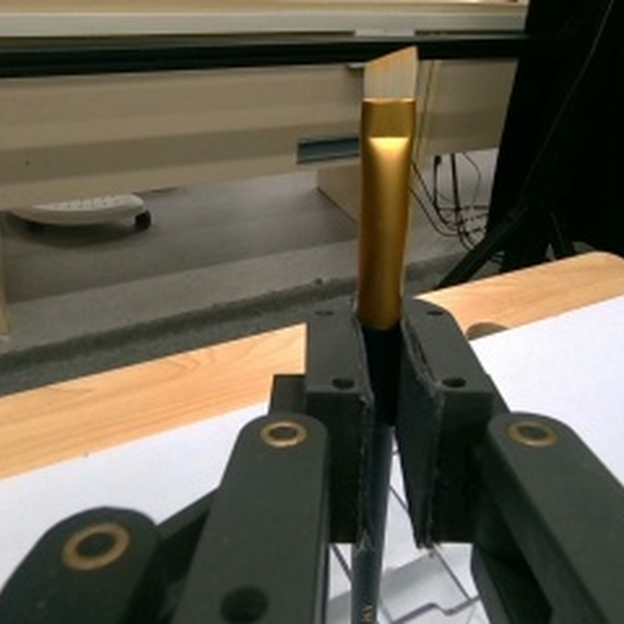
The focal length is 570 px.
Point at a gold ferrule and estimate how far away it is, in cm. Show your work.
Position in the image: (388, 133)
Endpoints: (382, 329), (389, 103)
Span in pixels = √((389 - 382)² + (329 - 103)²) = 226 px
Physical span ≈ 3.8 cm
Depth = focal length × physical span / span in pixels = 570 × 3.8 / 226 = 9.6 cm
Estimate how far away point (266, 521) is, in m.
0.06
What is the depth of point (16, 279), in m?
1.54
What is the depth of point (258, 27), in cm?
113.6
